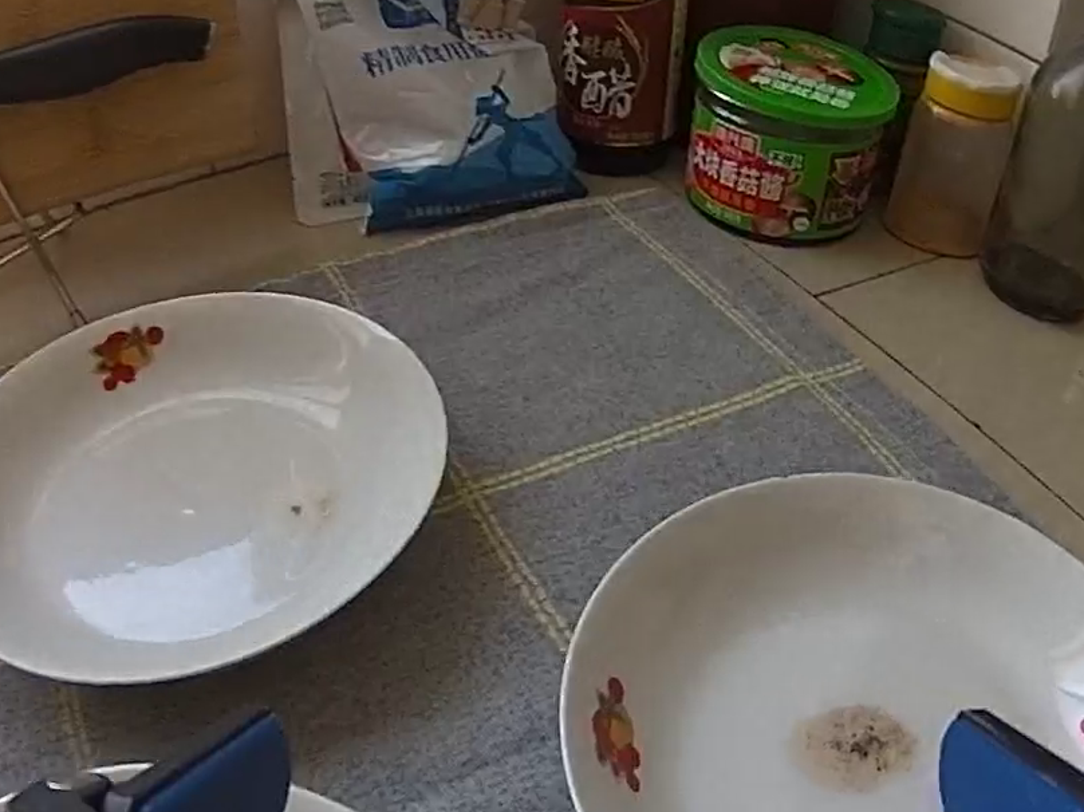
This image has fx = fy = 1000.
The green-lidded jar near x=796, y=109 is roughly 3.7 inches across.
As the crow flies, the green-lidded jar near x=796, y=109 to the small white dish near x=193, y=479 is 12.2 inches.
